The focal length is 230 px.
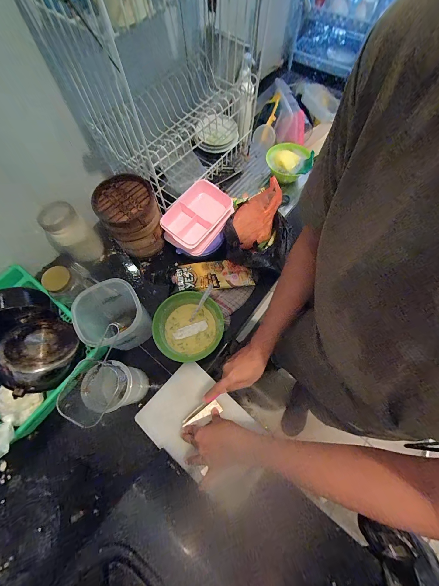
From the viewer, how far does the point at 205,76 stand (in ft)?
2.445

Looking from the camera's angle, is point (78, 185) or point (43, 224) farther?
point (78, 185)

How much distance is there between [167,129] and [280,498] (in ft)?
3.105

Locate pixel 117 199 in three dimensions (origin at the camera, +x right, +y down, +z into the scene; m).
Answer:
(-0.259, -0.237, 0.593)

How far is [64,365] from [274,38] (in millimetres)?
1227

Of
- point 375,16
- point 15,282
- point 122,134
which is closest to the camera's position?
point 15,282

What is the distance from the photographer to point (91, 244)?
0.676m

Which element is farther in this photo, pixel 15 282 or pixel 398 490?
pixel 15 282

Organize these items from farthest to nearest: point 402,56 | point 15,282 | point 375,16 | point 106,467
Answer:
1. point 375,16
2. point 15,282
3. point 106,467
4. point 402,56

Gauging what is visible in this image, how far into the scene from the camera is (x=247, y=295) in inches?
24.28

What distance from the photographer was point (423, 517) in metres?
0.251

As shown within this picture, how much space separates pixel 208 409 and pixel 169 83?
0.891 meters

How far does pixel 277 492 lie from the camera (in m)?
0.483

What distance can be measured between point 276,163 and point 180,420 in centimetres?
86.5

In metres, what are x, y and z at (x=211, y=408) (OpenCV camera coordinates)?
(-0.018, 0.265, 0.535)

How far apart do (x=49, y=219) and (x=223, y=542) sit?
778mm

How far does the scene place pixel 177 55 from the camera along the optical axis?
625 millimetres

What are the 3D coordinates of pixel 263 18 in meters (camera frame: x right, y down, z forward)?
(0.136, -0.847, 0.721)

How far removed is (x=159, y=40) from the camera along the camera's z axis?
51.3 cm

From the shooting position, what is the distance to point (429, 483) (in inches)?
10.26

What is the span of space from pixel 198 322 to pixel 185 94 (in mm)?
764

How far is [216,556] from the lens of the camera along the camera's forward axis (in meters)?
0.412

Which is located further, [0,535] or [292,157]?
[292,157]
